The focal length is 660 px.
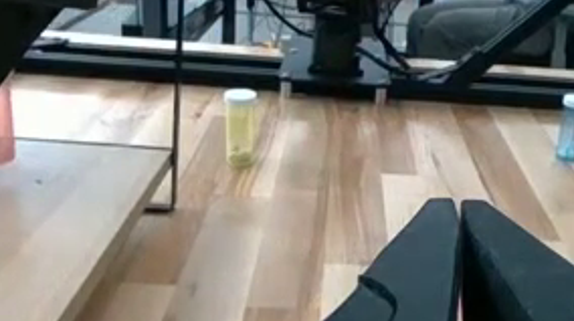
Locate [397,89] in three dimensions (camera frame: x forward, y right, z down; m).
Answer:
(0.755, 0.130, -0.083)

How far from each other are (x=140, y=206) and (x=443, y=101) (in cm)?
43.3

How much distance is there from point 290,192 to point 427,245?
46.5cm

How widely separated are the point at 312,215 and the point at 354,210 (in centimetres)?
3.4

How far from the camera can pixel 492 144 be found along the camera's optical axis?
0.646 metres

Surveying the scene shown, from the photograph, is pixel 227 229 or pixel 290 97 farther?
pixel 290 97

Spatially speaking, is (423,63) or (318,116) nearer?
(318,116)

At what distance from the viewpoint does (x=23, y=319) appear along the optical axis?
0.342 meters

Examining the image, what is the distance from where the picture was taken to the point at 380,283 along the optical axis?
0.074m

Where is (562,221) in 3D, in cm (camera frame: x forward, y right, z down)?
(50.4, 22.3, 5.0)

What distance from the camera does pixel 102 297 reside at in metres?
0.419

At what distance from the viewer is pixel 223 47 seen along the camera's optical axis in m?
0.860

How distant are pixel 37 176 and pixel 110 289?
0.310 ft

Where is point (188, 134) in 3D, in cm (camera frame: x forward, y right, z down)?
(65.1, -9.0, -2.6)

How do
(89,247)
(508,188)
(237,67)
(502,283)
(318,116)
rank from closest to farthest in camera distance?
(502,283), (89,247), (508,188), (318,116), (237,67)

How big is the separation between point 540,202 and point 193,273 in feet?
0.950

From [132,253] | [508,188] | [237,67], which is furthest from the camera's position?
[237,67]

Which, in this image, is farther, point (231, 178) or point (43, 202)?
point (231, 178)

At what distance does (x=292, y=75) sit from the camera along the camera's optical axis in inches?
29.82

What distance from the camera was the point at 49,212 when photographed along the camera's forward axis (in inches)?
16.69

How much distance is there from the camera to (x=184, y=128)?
0.667 meters

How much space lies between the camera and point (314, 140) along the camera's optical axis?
648 millimetres

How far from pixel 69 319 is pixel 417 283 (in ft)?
1.001
